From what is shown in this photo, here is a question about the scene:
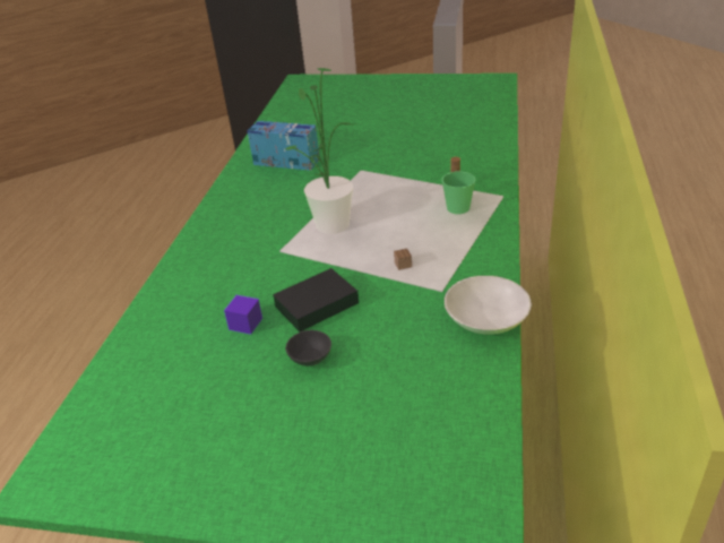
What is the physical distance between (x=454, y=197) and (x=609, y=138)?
0.36 metres

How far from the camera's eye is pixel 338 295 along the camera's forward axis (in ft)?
4.40

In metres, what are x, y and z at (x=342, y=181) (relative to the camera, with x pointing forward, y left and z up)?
(1.571, 0.045, 0.205)

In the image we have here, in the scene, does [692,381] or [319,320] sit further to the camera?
[319,320]

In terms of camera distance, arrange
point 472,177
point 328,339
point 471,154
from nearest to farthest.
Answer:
point 328,339 < point 472,177 < point 471,154

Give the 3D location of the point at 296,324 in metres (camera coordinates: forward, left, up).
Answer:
(1.307, 0.124, -0.100)

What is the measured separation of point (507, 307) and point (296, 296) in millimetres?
408

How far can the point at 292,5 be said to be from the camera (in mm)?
2474

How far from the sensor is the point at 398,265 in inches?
56.69

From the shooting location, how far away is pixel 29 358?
246.5 cm

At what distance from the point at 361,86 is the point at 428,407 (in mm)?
1431

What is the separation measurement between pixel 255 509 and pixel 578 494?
89.1 centimetres

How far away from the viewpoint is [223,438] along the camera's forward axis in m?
1.12

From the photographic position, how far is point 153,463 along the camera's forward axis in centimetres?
108.9

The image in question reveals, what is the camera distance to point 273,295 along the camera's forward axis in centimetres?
136.3

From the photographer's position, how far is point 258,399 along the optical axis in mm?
1182

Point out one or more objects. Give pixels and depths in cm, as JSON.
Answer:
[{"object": "box", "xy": [277, 139], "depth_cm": 181.4}, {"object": "cup", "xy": [458, 191], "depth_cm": 156.0}, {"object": "bowl", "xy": [488, 304], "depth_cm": 133.3}]
